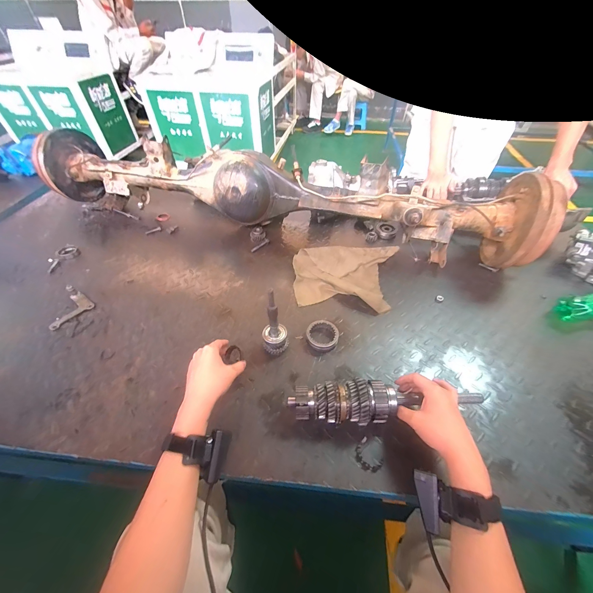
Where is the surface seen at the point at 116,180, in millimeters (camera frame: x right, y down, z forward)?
(-621, -399, 885)

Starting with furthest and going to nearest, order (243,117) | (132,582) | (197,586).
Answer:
(243,117) > (197,586) > (132,582)

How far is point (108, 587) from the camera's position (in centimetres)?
27.0

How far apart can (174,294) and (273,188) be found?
0.412 m

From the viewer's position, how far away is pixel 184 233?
89.3 centimetres

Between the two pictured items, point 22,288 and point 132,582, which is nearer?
point 132,582

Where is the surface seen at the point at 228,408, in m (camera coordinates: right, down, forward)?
(-0.125, 0.207, 0.475)

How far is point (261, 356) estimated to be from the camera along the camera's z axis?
553 mm

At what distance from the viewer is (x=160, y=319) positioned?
0.626 meters

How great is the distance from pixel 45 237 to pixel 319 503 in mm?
1196

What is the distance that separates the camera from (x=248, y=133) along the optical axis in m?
2.412

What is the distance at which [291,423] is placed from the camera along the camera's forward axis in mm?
459

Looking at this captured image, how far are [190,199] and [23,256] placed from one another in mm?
549

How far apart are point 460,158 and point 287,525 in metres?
1.521

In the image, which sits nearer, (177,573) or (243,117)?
(177,573)

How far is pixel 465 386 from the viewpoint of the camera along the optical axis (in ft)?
1.658

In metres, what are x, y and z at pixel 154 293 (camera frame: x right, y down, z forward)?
(-0.378, -0.007, 0.683)

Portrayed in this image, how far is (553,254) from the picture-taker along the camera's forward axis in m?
0.815

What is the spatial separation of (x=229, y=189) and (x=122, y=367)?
0.524 meters

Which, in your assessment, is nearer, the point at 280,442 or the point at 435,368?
the point at 280,442

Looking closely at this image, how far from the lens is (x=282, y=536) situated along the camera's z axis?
723 mm

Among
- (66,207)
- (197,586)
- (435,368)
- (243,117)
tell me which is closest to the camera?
(197,586)

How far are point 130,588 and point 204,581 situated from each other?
10.7 centimetres
